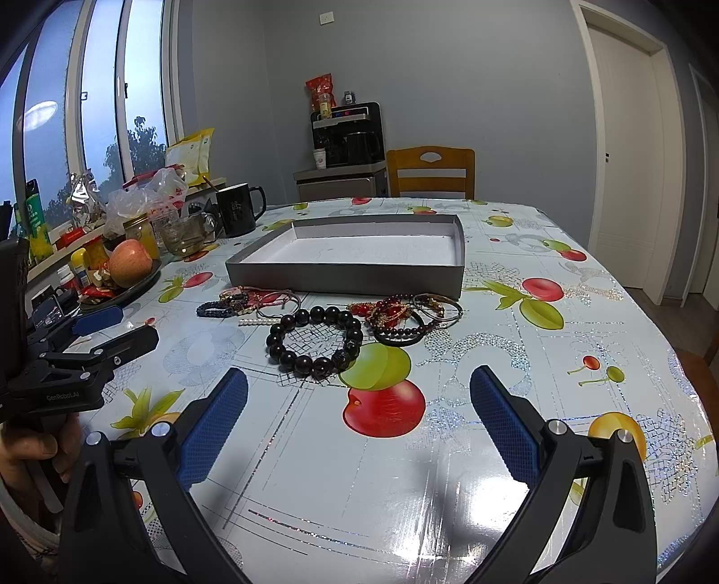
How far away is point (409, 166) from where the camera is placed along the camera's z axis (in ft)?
3.885

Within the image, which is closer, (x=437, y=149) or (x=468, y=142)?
(x=437, y=149)

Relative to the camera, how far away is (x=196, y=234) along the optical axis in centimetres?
53.5

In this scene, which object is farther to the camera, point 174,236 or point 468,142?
point 468,142

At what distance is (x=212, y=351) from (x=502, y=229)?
1.580 ft

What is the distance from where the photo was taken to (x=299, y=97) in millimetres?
1338

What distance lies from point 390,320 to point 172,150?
1.350 metres

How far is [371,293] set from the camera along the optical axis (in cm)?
28.9

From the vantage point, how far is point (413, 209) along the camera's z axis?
609 mm

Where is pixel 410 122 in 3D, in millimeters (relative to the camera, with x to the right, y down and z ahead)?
(289, -924, 1260)

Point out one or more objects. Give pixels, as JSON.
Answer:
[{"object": "black bead bracelet", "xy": [315, 339]}]

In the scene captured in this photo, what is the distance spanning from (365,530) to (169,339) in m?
0.278

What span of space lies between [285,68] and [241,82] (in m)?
0.322

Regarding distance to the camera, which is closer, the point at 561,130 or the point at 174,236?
the point at 174,236

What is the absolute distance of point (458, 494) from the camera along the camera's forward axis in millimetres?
108

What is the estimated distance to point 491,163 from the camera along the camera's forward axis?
1.234m

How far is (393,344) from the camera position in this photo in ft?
0.715

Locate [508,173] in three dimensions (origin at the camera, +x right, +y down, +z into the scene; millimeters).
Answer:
(824, -657, 1225)
